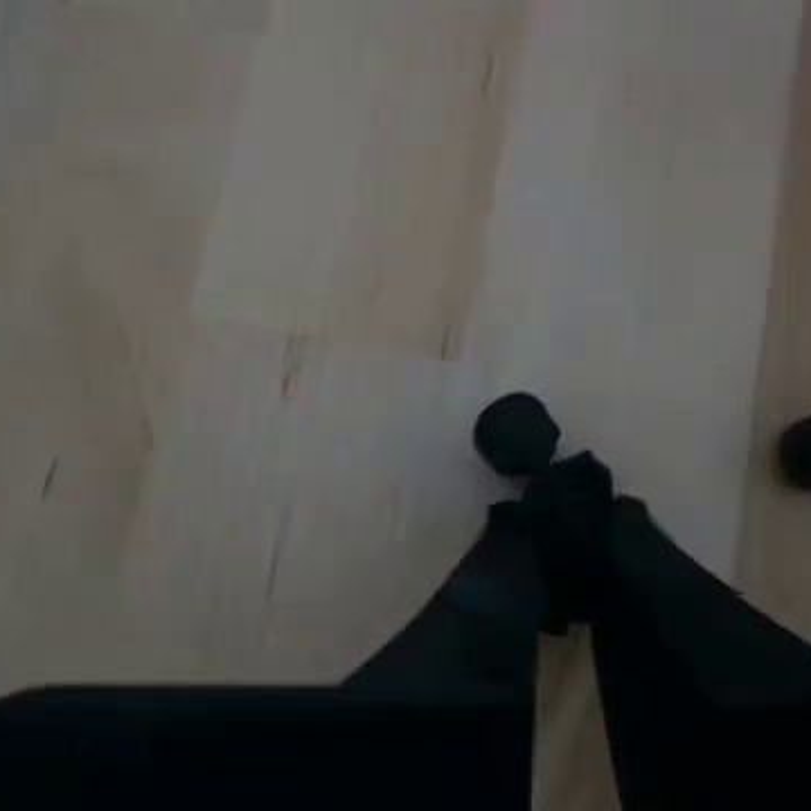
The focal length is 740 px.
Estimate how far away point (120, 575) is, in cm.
10.2
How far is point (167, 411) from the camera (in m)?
0.106
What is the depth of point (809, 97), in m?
0.112
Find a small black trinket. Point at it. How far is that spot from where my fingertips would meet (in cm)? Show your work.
Where the fingertips would meet: pixel (552, 533), depth ≈ 10.9 cm
Small black trinket: pixel (523, 429), depth ≈ 10.0 cm
Ahead = object depth − fingertip depth = 10.0 − 10.9 = -0.9 cm
Right of the fingertips ≈ -0.5 cm
Down from the fingertips ≈ -1.6 cm
Distance = √(ahead² + right² + down²) = √((-0.9)² + (-0.5)² + (-1.6)²) = 1.9 cm
